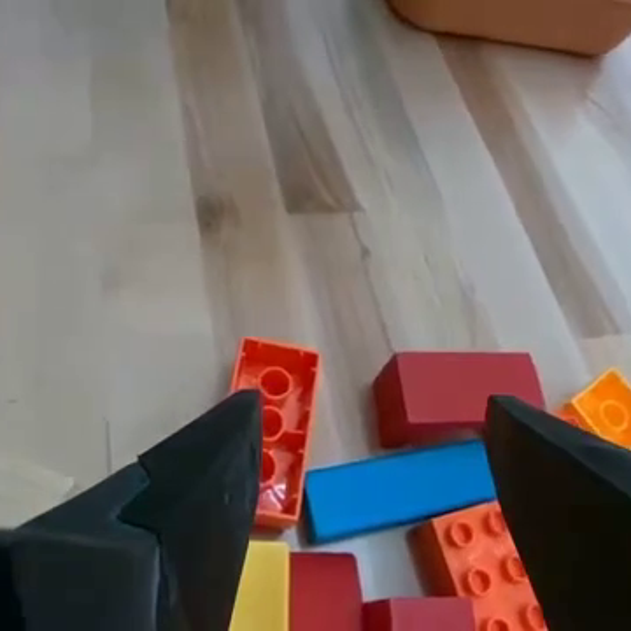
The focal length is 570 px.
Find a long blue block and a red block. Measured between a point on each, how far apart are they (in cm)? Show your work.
Long blue block: at (375, 493), depth ≈ 20.7 cm
Red block: at (325, 588), depth ≈ 18.9 cm
Gap across the image ≈ 3.2 cm
Depth gap = 20.7 - 18.9 = 1.8 cm
Distance = √(gap across the image² + depth gap²) = √(3.2² + 1.8²) = 3.7 cm
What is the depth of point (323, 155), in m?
0.305
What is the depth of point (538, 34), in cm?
38.6
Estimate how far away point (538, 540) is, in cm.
8.6
